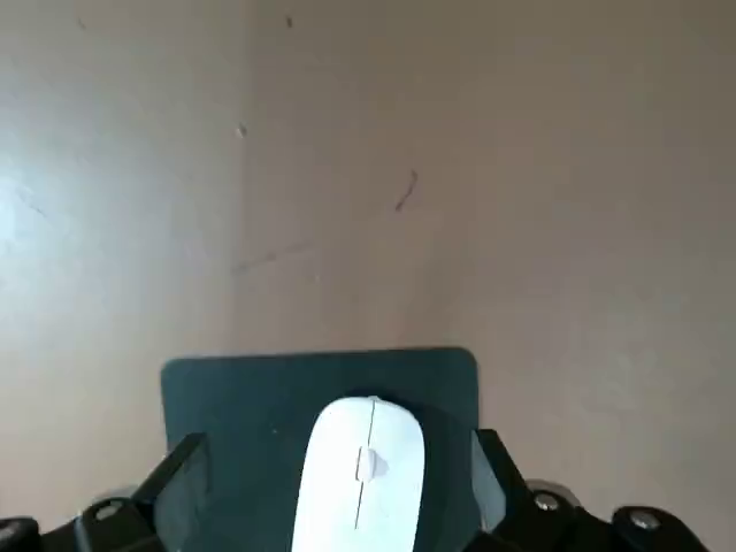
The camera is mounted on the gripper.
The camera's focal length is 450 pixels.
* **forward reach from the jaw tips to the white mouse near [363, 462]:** 4.6 cm.
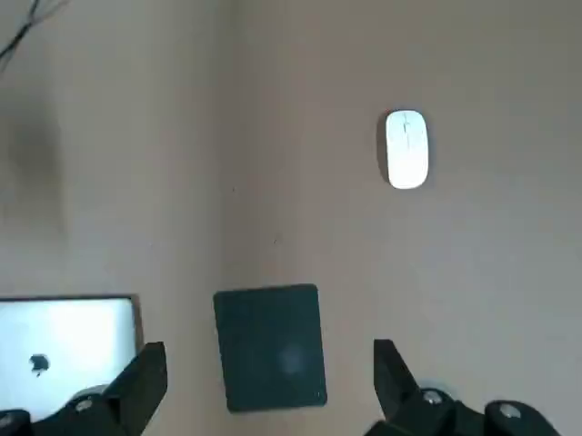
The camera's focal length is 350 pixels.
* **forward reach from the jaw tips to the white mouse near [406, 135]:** 36.2 cm.
